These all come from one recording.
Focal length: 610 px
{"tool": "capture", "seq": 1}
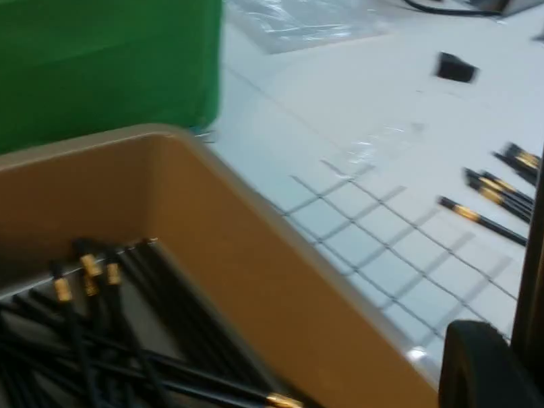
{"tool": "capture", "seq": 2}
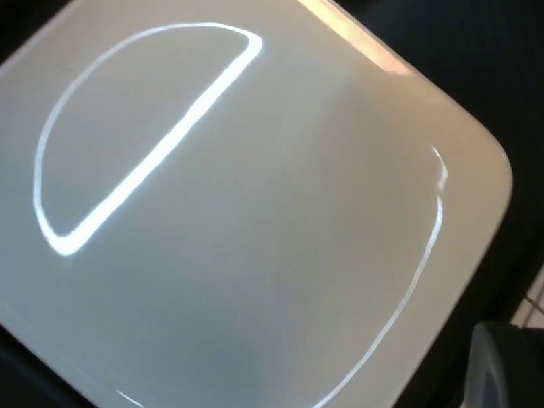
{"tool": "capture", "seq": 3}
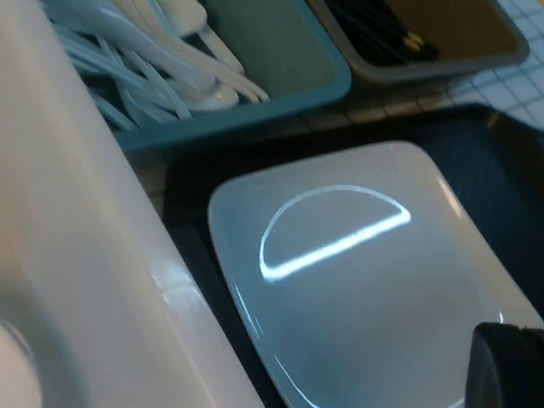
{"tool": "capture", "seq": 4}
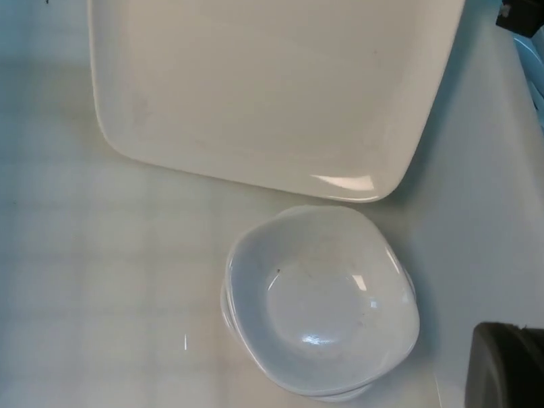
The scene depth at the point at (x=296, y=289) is 0.44 m.
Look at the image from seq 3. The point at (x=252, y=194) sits 0.46 m from the camera.
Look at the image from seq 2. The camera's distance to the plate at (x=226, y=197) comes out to 0.31 m.
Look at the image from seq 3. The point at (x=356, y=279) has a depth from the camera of 0.46 m.
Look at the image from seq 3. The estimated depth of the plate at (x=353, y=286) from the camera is 0.46 m.
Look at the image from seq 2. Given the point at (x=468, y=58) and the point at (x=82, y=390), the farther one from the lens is the point at (x=468, y=58).
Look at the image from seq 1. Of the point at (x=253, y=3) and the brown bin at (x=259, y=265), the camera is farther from the point at (x=253, y=3).
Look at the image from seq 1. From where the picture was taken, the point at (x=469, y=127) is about 0.72 m away.
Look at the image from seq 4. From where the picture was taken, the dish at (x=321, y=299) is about 0.44 m away.
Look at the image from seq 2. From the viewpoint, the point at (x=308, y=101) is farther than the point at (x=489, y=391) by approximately 0.25 m.
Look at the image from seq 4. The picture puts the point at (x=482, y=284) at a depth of 0.39 m.
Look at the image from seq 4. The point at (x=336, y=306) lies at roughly 0.44 m from the camera.
